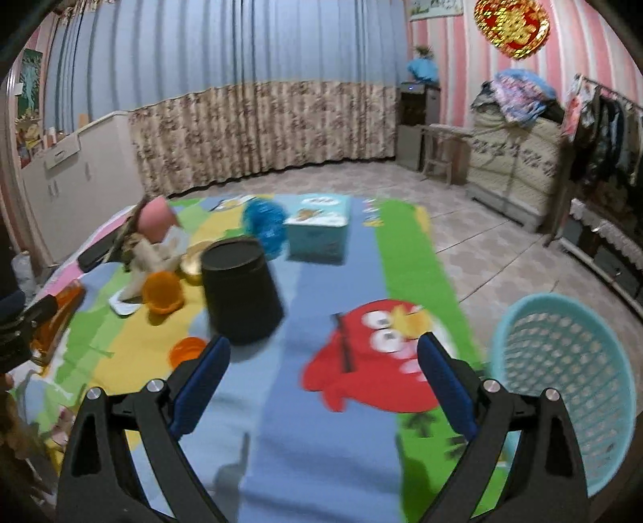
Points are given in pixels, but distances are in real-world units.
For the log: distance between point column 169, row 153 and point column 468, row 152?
Around 2.8 m.
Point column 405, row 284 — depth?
Around 0.3 m.
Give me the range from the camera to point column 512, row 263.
Around 1.1 m.
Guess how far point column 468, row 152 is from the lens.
Around 2.0 m.
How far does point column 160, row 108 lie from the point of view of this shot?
Around 1.5 m.
